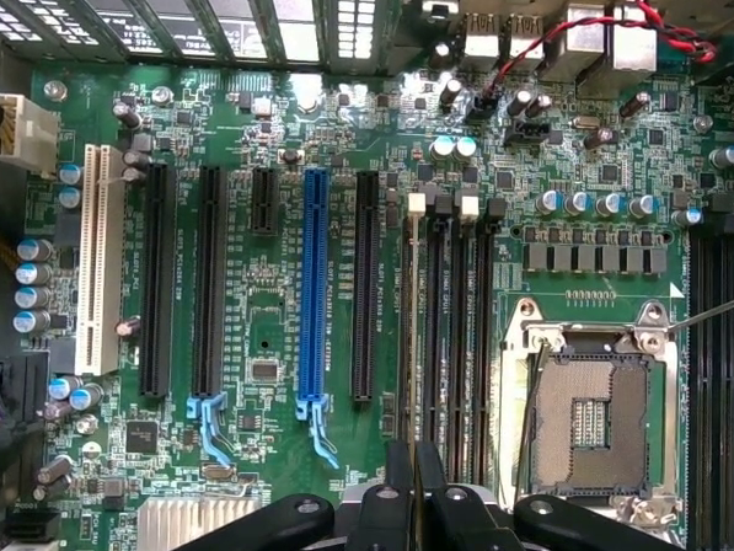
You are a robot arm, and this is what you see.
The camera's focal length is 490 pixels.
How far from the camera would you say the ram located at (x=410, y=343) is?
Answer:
19.9 cm
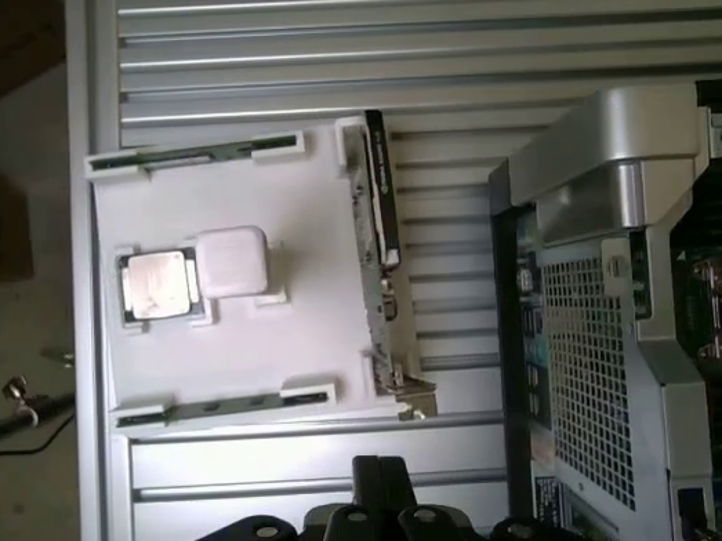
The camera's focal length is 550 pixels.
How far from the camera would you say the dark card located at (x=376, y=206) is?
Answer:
30.2 cm
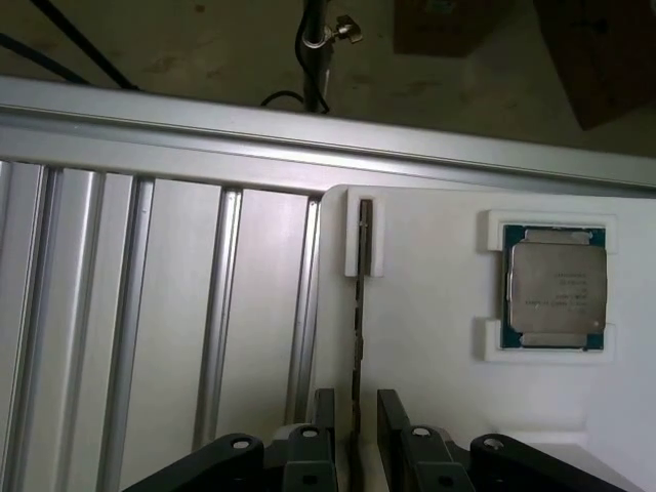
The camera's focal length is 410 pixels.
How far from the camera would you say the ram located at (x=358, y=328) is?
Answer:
16.7 cm
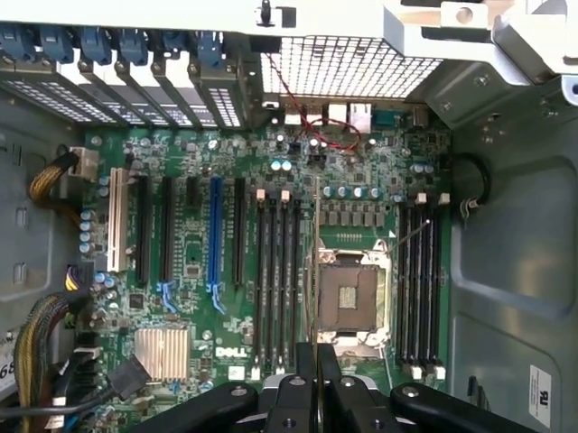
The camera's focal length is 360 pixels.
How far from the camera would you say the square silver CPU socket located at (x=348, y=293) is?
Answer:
31.2 cm
